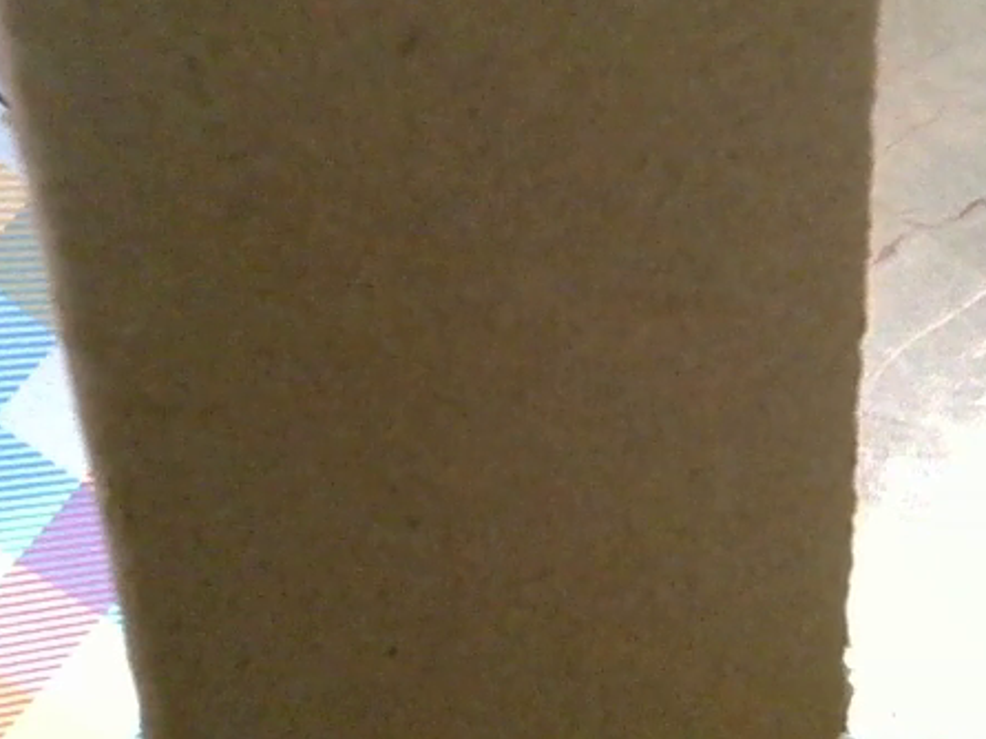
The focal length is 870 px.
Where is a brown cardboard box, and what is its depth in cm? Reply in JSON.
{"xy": [456, 226], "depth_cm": 4.5}
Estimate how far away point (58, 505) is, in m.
0.749
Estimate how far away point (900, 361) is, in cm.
16.4
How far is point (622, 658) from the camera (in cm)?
5.2
